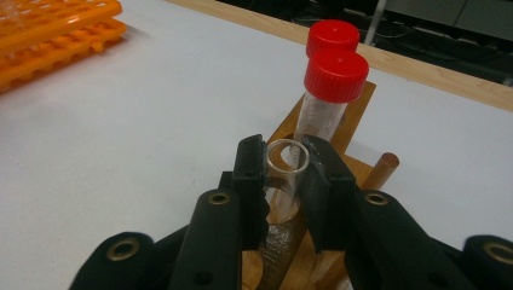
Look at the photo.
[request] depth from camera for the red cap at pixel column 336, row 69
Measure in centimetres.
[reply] Approx. 8.7 cm.
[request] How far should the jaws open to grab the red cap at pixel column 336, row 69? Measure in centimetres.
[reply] Approx. 2.0 cm.
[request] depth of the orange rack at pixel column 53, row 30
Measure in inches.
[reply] Approx. 11.0 in.
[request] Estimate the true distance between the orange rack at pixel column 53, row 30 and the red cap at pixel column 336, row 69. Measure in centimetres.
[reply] Approx. 32.5 cm.
